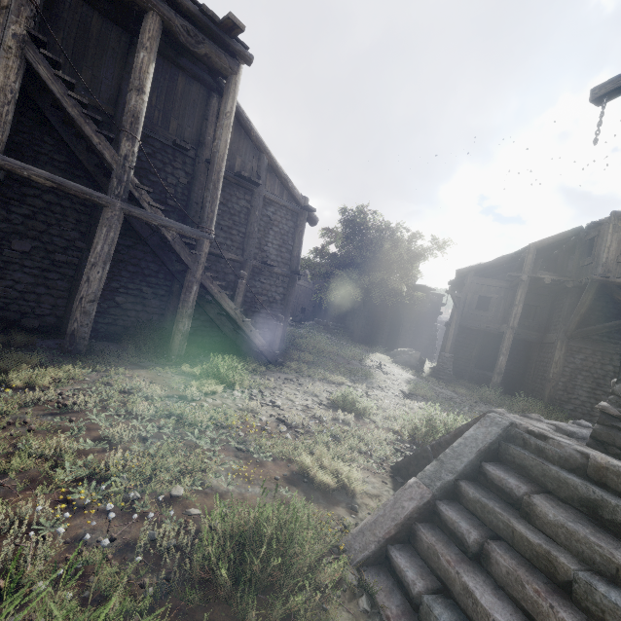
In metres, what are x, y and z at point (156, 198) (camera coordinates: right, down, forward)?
(-5.04, -3.67, 10.16)

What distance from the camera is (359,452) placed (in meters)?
5.63

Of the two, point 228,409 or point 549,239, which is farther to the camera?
point 549,239

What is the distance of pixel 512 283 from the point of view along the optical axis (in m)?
18.1

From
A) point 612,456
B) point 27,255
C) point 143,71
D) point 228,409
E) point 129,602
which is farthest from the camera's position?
point 27,255

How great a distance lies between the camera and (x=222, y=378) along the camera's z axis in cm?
772

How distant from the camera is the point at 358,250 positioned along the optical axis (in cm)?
2400

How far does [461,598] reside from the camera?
2.45 metres

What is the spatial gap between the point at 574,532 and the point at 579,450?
29.9 inches

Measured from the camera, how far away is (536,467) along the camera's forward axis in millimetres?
2995

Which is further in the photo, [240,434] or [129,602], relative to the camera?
[240,434]

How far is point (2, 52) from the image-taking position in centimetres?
605

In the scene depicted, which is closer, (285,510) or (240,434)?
(285,510)

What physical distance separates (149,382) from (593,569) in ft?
23.2

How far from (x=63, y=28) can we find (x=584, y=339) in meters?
22.8

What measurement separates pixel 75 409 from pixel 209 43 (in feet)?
31.6

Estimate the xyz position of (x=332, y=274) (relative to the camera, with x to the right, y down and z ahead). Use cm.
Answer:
(169, -276, 2416)

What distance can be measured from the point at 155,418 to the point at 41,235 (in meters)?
6.91

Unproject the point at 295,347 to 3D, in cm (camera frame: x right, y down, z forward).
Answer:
(-74, 176, 1505)

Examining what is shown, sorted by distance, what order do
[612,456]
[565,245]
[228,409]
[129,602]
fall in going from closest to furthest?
[129,602] → [612,456] → [228,409] → [565,245]

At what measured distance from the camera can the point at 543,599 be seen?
2.17 meters

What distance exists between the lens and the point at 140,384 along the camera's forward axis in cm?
617

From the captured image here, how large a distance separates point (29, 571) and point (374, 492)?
3.73 meters
